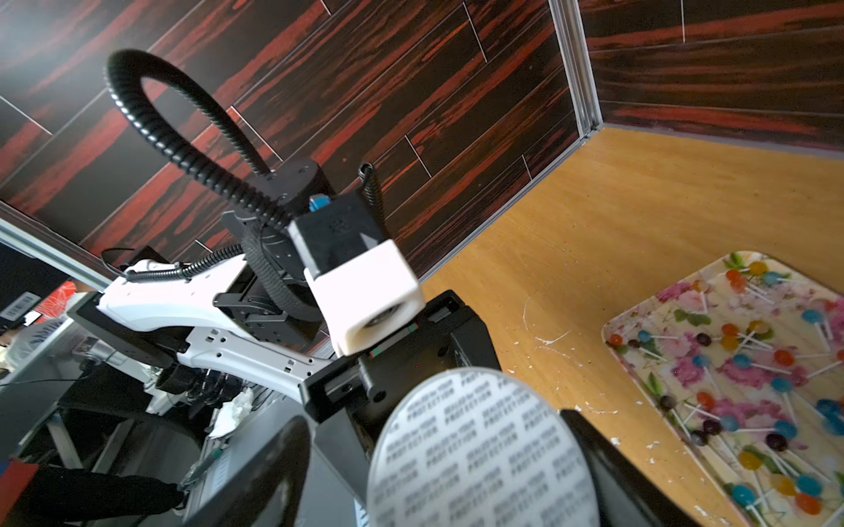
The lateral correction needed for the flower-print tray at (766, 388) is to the right.
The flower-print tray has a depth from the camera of 30 cm.
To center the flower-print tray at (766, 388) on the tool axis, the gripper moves 35 cm right and 16 cm down.
